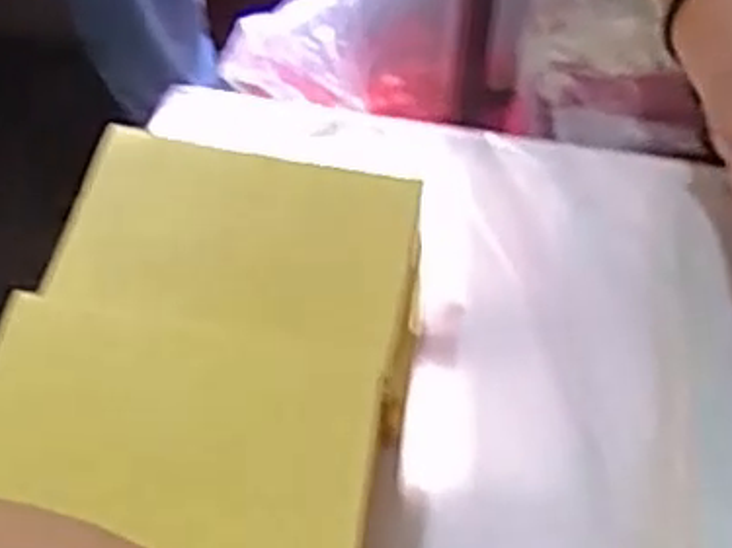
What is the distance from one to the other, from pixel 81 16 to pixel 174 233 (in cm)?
107.8

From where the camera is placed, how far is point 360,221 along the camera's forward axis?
1.793 ft

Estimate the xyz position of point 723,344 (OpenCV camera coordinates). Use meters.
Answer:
(0.175, 0.035, 0.642)

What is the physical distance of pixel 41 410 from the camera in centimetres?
46.5

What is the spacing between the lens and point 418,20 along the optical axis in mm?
1492

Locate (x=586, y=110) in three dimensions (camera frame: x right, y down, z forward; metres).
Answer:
(0.201, -0.157, 1.171)

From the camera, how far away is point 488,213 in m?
0.710

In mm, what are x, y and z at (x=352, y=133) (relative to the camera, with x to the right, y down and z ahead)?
(-12, -90, 756)

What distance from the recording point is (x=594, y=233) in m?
0.700

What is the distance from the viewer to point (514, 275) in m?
0.674

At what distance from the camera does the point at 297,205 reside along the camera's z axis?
21.93 inches

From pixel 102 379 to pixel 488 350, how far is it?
230 mm

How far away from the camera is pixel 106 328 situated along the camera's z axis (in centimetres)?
49.0

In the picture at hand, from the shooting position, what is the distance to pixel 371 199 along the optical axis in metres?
0.562
